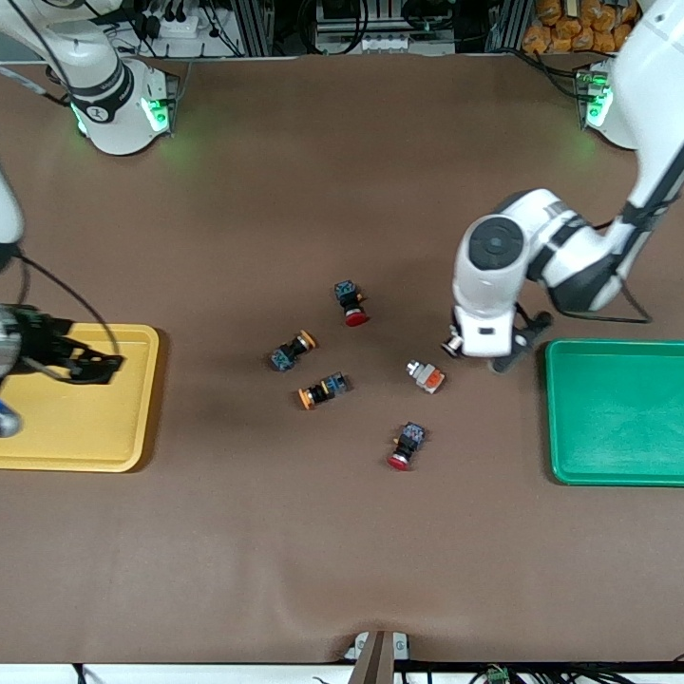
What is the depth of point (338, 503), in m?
1.029
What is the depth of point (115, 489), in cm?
104.6
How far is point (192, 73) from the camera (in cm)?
134.5
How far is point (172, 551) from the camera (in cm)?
101.3
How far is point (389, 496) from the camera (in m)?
1.032
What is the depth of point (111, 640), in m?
0.964
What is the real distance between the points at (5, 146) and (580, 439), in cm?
128.7
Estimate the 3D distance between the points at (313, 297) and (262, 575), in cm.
49.2
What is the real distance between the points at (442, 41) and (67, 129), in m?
1.417
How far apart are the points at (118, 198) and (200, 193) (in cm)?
16.8
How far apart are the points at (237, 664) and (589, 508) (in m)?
0.610
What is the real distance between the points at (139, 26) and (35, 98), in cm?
109.9
